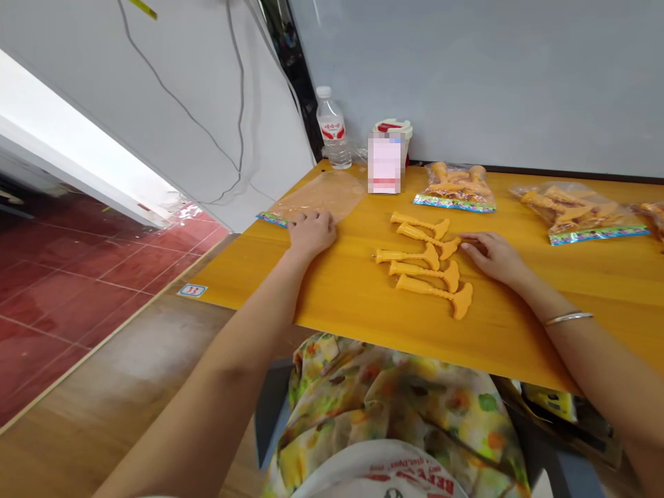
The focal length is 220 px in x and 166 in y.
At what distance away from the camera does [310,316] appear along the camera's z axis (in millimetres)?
351

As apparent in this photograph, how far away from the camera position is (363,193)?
1.740ft

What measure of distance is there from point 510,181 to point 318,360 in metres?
0.727

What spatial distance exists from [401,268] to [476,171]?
394 millimetres

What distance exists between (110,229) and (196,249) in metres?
0.808

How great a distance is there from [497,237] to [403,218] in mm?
174

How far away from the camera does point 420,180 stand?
520 millimetres

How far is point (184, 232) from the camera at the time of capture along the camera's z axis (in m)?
2.025

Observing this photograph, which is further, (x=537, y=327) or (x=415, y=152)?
(x=415, y=152)

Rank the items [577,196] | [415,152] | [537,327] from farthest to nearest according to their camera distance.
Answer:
[415,152] > [577,196] > [537,327]

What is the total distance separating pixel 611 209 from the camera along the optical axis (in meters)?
0.302

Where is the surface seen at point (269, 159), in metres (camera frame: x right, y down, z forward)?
(-0.203, -0.404, 0.801)

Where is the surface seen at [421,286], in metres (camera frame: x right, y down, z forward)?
(0.134, 0.075, 0.307)

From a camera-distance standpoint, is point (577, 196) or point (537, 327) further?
point (577, 196)

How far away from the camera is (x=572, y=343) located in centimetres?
20.0

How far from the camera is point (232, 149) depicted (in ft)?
2.483

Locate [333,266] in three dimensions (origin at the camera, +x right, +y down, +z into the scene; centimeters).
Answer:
(0.5, 4.0, 40.0)

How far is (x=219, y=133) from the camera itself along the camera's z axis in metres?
0.692

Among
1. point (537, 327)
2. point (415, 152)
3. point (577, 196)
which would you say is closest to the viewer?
point (537, 327)

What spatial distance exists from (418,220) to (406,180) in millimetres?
198

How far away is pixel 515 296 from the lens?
28.3 cm

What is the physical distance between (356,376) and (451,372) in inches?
7.11
